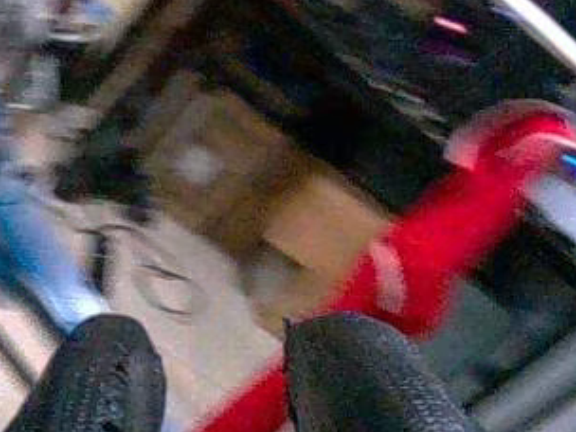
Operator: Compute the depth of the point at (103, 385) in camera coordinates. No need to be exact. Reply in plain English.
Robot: The z-distance from the camera to the point at (103, 385) is 7cm.
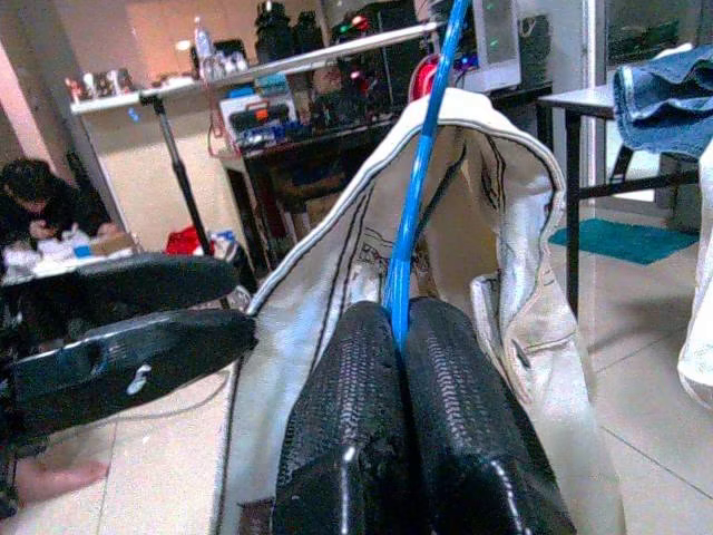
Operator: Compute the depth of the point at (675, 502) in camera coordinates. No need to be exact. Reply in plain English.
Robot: The z-distance from the camera to the point at (675, 502) is 83cm.
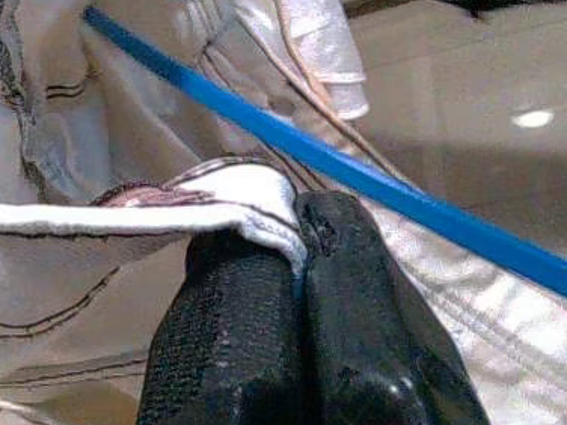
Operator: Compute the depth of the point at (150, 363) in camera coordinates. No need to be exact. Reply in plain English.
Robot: The z-distance from the camera to the point at (150, 363) is 6cm.
